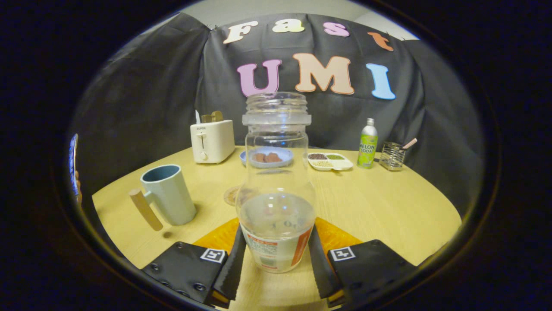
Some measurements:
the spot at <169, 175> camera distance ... 22 centimeters
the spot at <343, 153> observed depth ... 60 centimeters
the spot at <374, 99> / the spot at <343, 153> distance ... 49 centimeters
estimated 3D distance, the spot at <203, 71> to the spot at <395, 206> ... 143 centimeters
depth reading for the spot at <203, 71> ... 80 centimeters
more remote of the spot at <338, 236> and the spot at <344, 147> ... the spot at <344, 147>
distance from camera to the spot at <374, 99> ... 64 centimeters
